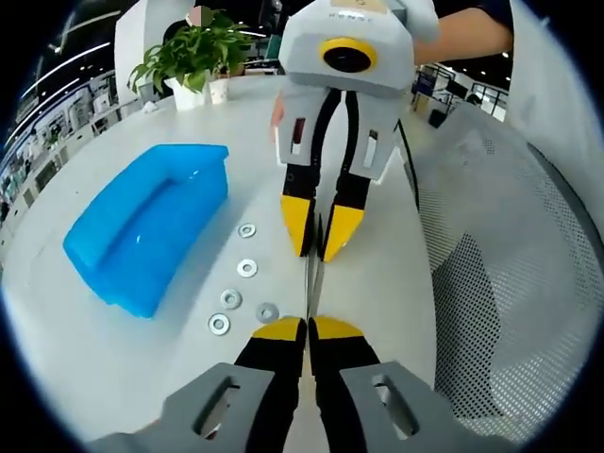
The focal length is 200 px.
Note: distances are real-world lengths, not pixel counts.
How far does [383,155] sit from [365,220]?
0.278 feet

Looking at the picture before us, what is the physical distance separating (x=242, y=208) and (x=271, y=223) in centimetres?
3.7

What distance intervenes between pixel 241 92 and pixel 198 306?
80.5 cm

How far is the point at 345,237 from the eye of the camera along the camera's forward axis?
138 mm

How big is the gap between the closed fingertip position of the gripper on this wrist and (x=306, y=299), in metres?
0.020

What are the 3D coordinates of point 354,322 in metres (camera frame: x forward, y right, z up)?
(0.124, 0.034, -0.065)

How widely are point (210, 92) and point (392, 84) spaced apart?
2.080 feet

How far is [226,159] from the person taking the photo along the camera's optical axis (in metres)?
0.252

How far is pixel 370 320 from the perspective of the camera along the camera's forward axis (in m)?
0.125

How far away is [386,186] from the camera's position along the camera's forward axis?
0.781 ft

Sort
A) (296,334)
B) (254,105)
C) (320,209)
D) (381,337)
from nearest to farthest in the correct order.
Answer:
1. (296,334)
2. (381,337)
3. (320,209)
4. (254,105)

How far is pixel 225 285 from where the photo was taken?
0.135 meters

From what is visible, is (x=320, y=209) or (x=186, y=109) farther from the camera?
(x=186, y=109)

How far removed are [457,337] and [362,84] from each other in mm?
201

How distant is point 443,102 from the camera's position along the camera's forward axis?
3106 millimetres

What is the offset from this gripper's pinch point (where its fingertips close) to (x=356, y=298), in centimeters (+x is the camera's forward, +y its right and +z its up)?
(2.1, 3.4, 0.7)

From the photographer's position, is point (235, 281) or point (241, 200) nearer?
point (235, 281)

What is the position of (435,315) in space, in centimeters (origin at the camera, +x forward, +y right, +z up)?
(13.9, 11.7, -7.9)

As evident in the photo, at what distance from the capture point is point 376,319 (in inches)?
4.94

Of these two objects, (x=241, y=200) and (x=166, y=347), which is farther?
(x=241, y=200)

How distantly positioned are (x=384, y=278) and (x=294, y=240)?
78 millimetres

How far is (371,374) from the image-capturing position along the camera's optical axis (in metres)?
0.050

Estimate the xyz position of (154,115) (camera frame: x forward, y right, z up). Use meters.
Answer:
(0.488, -0.557, 0.414)

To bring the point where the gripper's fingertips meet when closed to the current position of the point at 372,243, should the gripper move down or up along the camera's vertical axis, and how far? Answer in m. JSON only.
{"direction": "up", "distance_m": 0.045}

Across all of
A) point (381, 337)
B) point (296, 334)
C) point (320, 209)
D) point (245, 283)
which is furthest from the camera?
point (320, 209)

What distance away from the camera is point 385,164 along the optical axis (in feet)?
0.394

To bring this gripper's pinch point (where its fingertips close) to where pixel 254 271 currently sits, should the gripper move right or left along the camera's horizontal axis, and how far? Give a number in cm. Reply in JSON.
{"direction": "left", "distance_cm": 4.2}
